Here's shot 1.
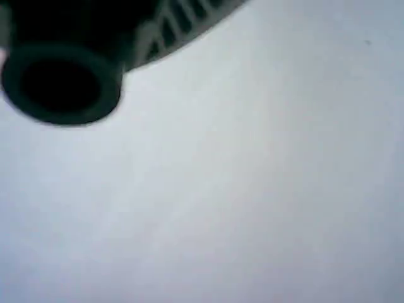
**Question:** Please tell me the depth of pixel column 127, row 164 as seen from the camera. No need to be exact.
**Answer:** 0.23 meters.

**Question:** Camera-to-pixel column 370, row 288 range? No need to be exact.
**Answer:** 0.28 meters.

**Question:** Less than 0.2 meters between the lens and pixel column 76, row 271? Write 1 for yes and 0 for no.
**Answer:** 0

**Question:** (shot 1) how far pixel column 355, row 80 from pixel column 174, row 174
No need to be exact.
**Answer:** 0.16 meters.

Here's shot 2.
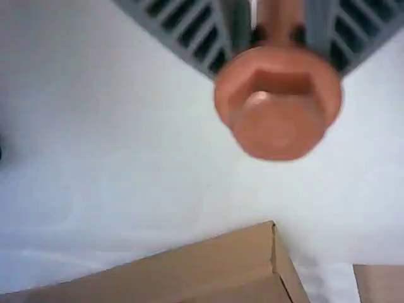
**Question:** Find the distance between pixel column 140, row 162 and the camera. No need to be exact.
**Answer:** 0.25 meters.

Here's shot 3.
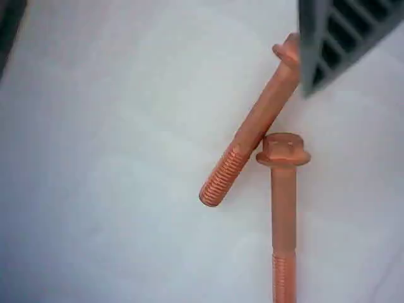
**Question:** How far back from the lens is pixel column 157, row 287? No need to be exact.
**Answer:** 0.21 meters.

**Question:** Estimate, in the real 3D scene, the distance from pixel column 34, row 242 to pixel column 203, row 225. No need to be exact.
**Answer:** 0.12 meters.

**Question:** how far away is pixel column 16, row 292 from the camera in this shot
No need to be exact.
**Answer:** 0.20 meters.

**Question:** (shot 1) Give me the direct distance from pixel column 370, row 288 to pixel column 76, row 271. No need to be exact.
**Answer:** 0.28 meters.

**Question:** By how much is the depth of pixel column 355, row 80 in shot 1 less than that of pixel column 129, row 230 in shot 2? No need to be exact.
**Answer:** 0.05 meters.

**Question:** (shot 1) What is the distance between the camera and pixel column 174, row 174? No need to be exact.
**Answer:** 0.24 meters.

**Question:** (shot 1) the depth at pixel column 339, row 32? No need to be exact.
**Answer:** 0.20 meters.

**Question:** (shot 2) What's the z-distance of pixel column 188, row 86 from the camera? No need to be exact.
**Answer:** 0.23 meters.

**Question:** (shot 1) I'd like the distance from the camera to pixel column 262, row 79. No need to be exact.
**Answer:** 0.21 meters.

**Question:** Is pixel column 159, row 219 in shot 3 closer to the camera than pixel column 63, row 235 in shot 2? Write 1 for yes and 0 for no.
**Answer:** 1

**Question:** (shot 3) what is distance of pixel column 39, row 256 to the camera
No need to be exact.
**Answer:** 0.21 meters.

